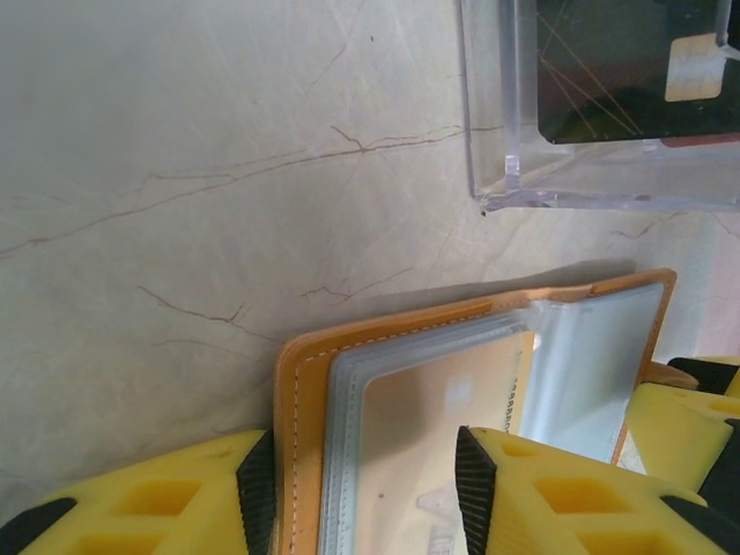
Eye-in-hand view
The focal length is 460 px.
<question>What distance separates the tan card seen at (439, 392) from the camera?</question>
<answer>Its depth is about 9.9 cm.</answer>
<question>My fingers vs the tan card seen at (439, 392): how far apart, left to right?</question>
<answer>Roughly 1.6 cm right.</answer>
